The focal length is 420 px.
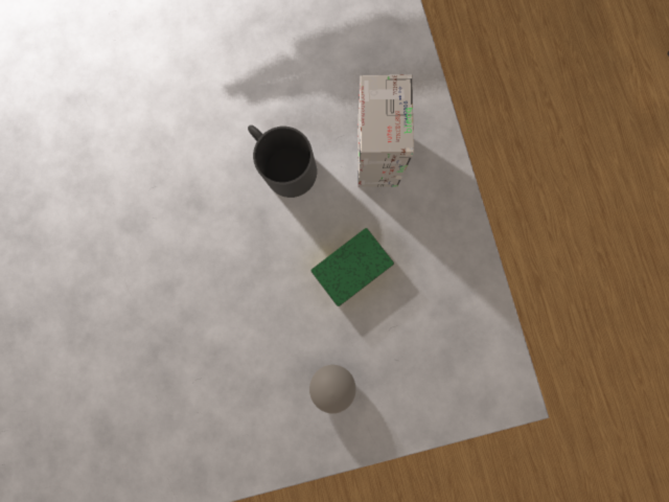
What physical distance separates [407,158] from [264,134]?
20.5cm

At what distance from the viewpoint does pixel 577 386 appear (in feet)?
4.259

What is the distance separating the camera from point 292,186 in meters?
0.602

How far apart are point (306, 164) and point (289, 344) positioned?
28.0cm

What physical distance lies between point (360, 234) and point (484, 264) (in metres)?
0.197

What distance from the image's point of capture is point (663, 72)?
4.514ft

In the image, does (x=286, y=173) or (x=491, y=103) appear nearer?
(x=286, y=173)

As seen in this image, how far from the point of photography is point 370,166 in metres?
0.556

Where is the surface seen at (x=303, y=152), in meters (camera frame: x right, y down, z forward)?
(-0.049, -0.156, 0.670)

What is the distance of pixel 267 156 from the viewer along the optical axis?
65.1 centimetres

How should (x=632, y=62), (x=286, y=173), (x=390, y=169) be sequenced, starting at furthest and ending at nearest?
(x=632, y=62)
(x=286, y=173)
(x=390, y=169)

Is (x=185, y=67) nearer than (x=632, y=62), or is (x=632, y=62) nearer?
(x=185, y=67)

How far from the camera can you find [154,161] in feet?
2.234

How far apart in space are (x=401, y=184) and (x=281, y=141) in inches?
7.73

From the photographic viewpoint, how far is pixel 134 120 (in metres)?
0.688

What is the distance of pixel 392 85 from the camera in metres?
0.505

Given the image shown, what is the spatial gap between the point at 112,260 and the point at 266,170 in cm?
28.1

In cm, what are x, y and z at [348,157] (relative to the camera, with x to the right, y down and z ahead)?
(2.2, -14.8, 67.1)

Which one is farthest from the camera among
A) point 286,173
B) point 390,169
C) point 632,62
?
point 632,62

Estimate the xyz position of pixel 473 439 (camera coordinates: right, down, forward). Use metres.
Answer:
(0.422, 0.575, 1.295)

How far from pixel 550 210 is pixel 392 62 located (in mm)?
909

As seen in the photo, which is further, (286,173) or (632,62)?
(632,62)

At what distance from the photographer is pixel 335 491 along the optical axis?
50.99 inches
